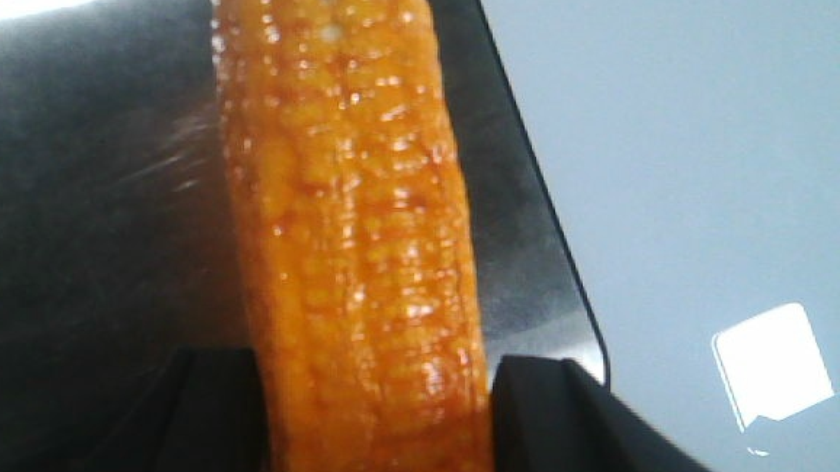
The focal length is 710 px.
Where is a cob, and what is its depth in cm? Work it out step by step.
Position in the image: (353, 289)
Edge pixels: (246, 288), (472, 260)
Span in the image = √((472 - 246)² + (288 - 260)²) = 228 px
Actual span ≈ 3.3 cm
Depth = focal length × actual span / span in the image = 710 × 3.3 / 228 = 10.3 cm
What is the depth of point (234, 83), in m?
0.104
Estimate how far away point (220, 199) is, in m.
0.152
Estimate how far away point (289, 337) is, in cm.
9.8
